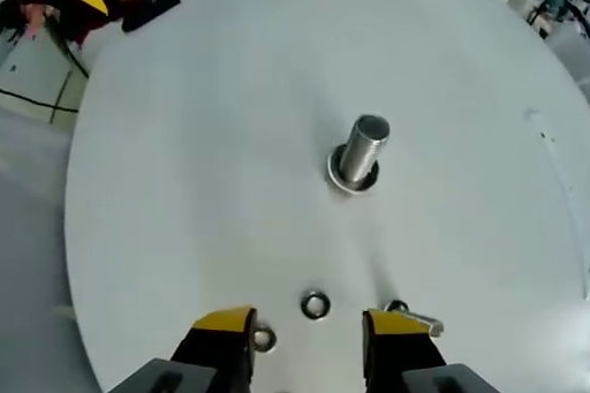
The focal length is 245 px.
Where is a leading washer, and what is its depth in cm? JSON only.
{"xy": [316, 306], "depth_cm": 15.1}
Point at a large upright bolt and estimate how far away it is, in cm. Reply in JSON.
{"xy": [358, 152], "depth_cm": 12.4}
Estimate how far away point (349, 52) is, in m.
0.216
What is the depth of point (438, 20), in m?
0.255
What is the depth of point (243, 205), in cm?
17.0
